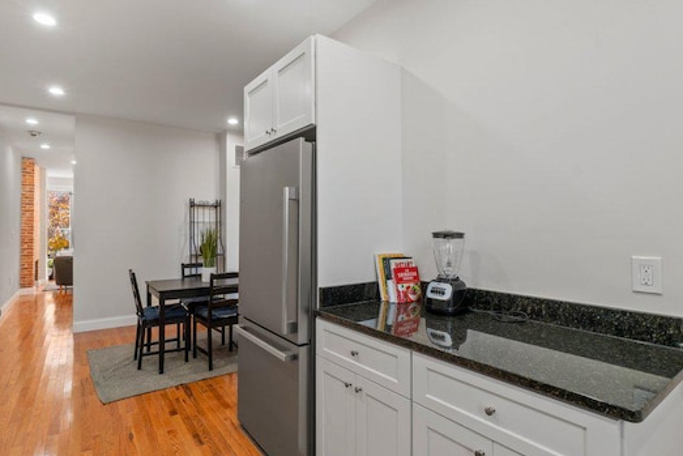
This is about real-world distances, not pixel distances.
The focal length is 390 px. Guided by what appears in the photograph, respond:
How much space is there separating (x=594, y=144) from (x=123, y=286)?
215 inches

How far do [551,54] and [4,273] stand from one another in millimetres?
7646

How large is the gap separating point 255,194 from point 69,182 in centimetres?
989

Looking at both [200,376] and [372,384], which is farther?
[200,376]

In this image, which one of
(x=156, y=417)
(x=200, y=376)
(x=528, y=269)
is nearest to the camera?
(x=528, y=269)

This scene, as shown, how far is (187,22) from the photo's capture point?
2748 millimetres

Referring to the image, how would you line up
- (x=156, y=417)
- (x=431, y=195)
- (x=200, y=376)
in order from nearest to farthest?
(x=431, y=195) → (x=156, y=417) → (x=200, y=376)

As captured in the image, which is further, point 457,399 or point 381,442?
point 381,442

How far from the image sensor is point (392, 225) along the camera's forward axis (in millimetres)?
2315

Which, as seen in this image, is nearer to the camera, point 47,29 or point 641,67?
point 641,67

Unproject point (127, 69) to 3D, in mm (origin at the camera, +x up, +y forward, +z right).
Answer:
(1438, 3539, -1954)

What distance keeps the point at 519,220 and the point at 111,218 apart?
16.7 feet

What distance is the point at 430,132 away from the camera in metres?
2.20

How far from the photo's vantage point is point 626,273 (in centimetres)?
146

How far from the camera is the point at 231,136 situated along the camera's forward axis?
5.74 m

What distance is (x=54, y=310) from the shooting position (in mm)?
6273

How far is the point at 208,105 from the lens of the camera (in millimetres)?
4584

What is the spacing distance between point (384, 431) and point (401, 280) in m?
0.80

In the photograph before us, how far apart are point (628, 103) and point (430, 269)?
3.75 ft

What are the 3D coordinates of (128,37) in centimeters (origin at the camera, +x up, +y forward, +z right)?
(144, 294, -161)

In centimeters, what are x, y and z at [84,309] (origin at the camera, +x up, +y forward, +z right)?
(-103, 491, -328)

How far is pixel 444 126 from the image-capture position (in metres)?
2.13

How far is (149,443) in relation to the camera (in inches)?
93.6
